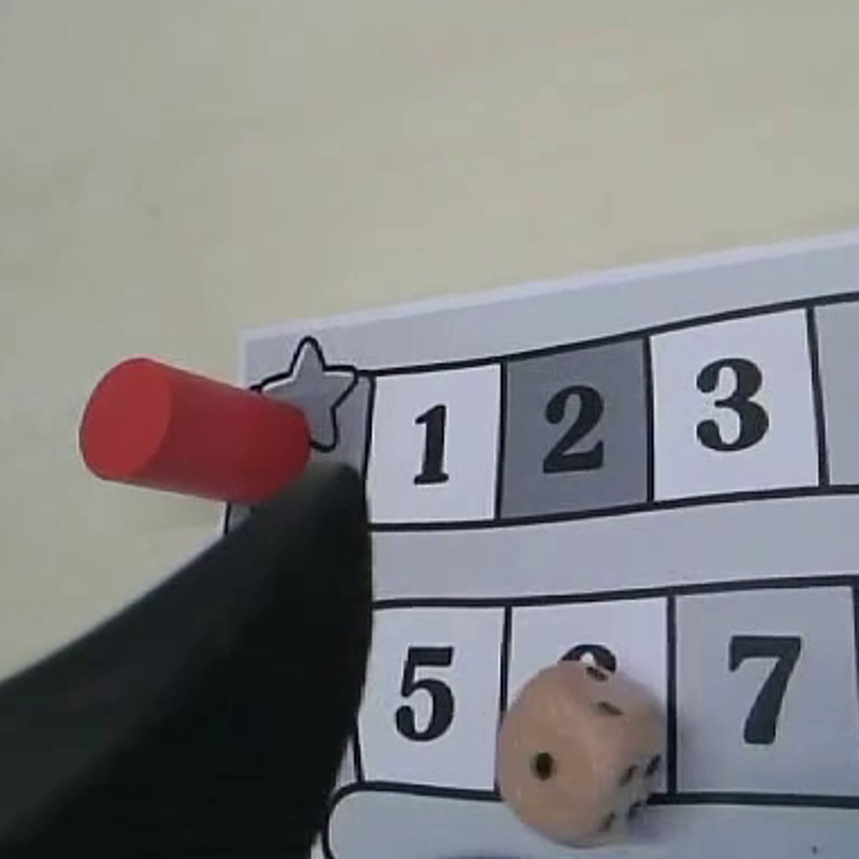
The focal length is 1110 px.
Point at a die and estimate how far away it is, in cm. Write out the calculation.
Position in the image: (585, 733)
Endpoints: (503, 719), (650, 786)
Span in the image = sqrt((650 - 503)^2 + (786 - 719)^2) = 162 px
Real span ≈ 3.7 cm
Distance = focal length * real span / span in the image = 1110 * 3.7 / 162 = 25.4 cm
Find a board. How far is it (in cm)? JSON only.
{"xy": [634, 470], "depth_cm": 28.8}
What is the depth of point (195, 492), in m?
0.318
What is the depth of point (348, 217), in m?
0.367
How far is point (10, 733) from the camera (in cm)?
6.8
